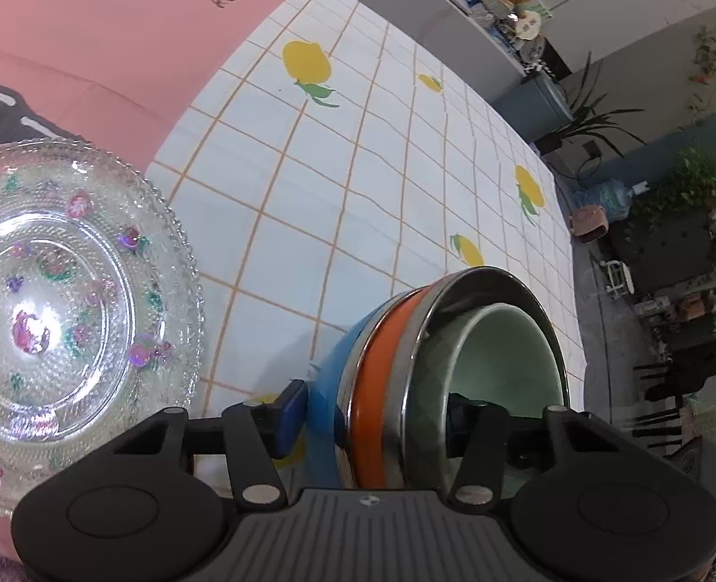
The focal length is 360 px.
Checking: how far is the spot at (330, 460) from my camera right now? Use centimeters. Answer in a sentence.
The z-distance from the camera to the spot at (330, 460) is 11.4 centimeters.
The spot at (612, 261) or the spot at (519, 30), farther from camera? Answer in a sentence.
Comparing the spot at (612, 261) with the spot at (519, 30), the object at greater depth is the spot at (612, 261).
What's nearer the camera in this picture, the spot at (386, 115) or the spot at (78, 320)? Answer in a sentence.
Checking the spot at (386, 115) against the spot at (78, 320), the one with less depth is the spot at (78, 320).
distance camera the spot at (640, 313)
Use centimeters. Answer in a sentence.
In camera coordinates, the spot at (640, 313) has a depth of 272.0 centimeters.
Give the 3D distance separating the spot at (612, 261) and the spot at (386, 115). Use centimeters. Answer in a sentence.
The distance from the spot at (612, 261) to the spot at (386, 115) is 249.4 centimeters.
